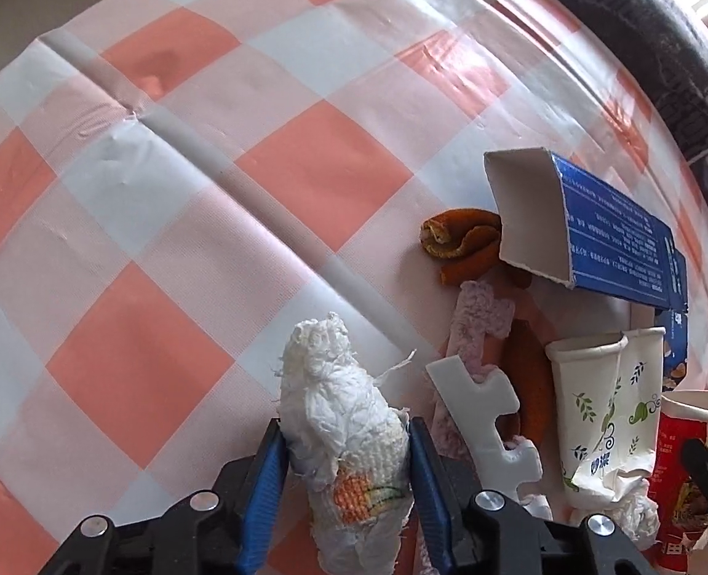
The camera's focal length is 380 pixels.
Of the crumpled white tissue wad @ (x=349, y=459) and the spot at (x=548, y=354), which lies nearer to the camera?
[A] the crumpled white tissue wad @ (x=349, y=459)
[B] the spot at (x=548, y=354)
[A] the crumpled white tissue wad @ (x=349, y=459)
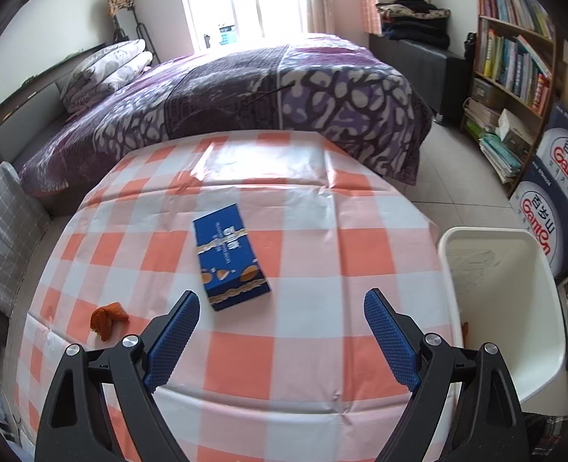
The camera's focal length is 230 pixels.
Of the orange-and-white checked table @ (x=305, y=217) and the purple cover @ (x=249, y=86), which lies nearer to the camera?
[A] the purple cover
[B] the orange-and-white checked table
[B] the orange-and-white checked table
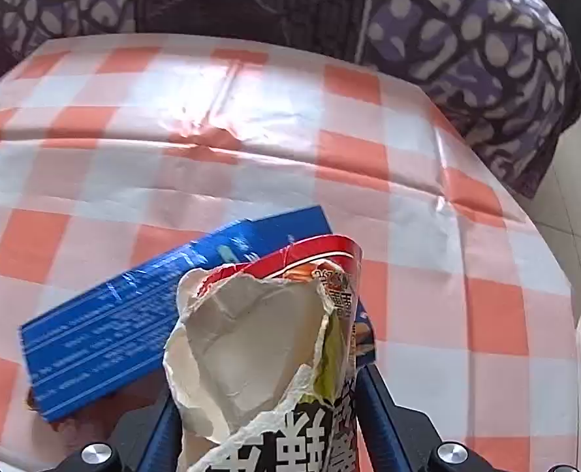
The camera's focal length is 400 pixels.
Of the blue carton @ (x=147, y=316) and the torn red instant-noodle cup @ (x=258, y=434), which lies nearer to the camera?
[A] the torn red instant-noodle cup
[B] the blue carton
[A] the torn red instant-noodle cup
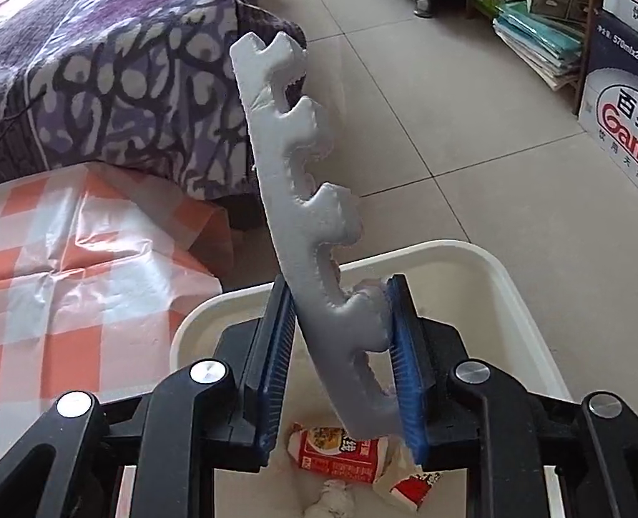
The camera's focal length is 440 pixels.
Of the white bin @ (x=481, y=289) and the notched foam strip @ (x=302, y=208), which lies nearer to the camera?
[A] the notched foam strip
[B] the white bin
[A] the notched foam strip
